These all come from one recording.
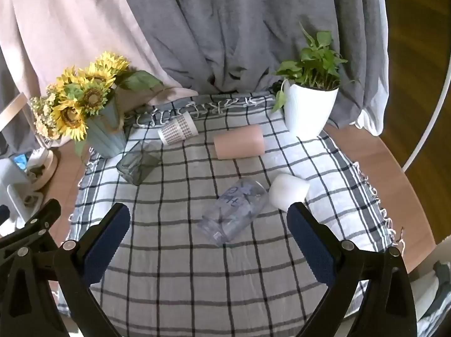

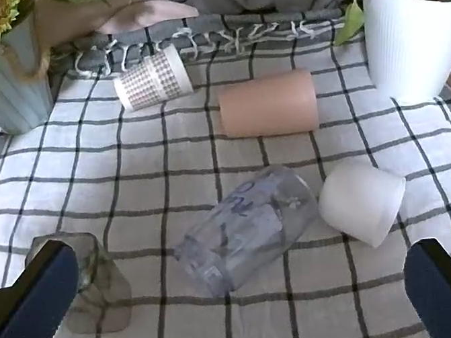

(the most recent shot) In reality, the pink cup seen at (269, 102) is seven centimetres wide.
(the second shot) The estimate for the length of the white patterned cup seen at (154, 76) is ten centimetres.
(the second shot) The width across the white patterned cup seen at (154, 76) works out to six centimetres.
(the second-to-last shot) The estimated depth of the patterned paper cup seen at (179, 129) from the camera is forty-eight centimetres.
